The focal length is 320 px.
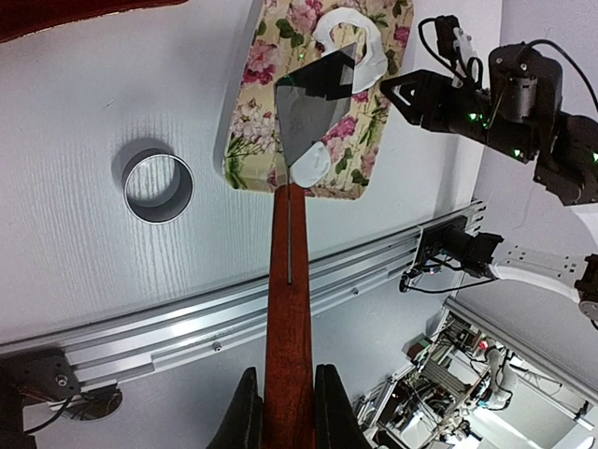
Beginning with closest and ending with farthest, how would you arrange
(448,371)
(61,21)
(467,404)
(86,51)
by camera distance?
(61,21) < (86,51) < (467,404) < (448,371)

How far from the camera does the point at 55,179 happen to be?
0.216m

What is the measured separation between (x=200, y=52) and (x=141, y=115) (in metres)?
0.076

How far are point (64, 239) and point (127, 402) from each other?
0.776ft

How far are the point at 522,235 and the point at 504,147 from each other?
0.534 meters

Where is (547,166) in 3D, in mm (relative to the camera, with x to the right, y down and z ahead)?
(232, -48, 222)

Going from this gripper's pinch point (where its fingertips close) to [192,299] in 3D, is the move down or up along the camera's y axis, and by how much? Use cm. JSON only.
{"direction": "down", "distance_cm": 4.0}

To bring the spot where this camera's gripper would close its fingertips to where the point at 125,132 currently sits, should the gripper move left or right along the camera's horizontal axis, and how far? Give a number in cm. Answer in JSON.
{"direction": "left", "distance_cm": 14.1}

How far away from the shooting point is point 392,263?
0.552 m

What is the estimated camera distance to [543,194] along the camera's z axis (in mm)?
573

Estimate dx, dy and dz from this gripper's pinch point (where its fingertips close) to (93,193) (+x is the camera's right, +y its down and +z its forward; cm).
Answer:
(-17.2, -7.4, 14.8)

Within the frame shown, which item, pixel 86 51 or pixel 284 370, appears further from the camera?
pixel 86 51

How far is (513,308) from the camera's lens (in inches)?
26.10

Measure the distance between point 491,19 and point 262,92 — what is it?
58.6 cm

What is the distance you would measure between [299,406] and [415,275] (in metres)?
0.602

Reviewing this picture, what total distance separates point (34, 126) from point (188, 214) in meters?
0.170

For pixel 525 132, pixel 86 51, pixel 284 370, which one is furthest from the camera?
pixel 525 132

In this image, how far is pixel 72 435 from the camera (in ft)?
0.952

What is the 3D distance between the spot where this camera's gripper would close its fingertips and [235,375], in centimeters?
38.4

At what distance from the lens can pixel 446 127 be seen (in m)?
0.324

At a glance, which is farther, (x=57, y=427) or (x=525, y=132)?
(x=57, y=427)

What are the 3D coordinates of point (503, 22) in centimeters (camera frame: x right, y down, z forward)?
(49.9, -46.0, 53.5)

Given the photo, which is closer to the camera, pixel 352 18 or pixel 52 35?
pixel 52 35

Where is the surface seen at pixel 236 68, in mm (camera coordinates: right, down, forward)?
(-51, -141, 274)

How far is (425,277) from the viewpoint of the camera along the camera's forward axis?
0.665 m

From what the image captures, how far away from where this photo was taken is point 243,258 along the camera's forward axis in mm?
367

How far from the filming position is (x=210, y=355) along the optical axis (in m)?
0.379
